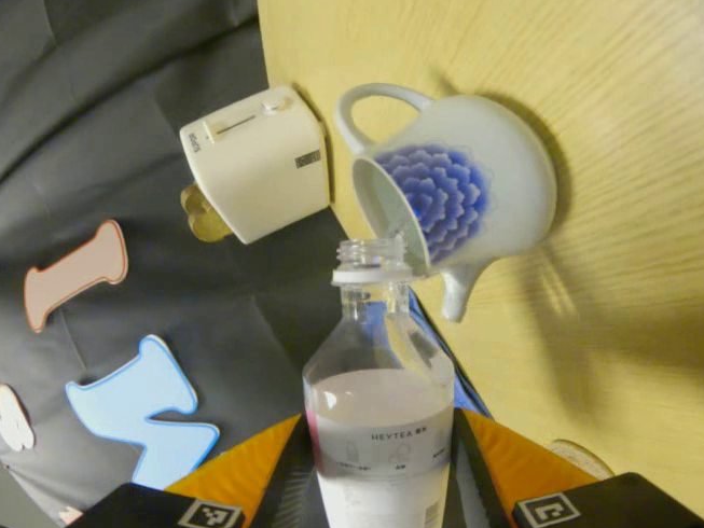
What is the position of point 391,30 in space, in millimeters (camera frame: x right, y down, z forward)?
(20, -155, 157)

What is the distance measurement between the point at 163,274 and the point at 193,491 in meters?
0.529

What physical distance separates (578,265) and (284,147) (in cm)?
31.7

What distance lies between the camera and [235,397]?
495 millimetres

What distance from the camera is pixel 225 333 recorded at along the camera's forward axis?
519 millimetres

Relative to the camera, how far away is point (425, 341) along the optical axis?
121 mm

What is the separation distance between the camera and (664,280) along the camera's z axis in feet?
0.297

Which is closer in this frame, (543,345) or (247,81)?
(543,345)

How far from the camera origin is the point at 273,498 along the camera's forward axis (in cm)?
7.7

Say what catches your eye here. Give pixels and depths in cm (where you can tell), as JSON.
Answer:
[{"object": "water bottle", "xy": [382, 446]}, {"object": "wooden table", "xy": [652, 147], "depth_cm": 7.3}, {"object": "cream toaster", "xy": [259, 161], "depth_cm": 35.1}, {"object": "teapot", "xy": [452, 183]}]

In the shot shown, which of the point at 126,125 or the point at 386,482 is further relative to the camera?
the point at 126,125

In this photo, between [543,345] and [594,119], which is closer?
[594,119]

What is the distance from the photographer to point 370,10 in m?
0.160

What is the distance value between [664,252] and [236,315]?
1.776ft

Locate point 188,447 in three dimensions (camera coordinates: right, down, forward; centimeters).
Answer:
(-28.7, 35.3, 46.3)

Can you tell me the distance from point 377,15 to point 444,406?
23.5cm

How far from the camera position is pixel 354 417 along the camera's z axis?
10.2 centimetres

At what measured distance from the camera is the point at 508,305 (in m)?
0.218
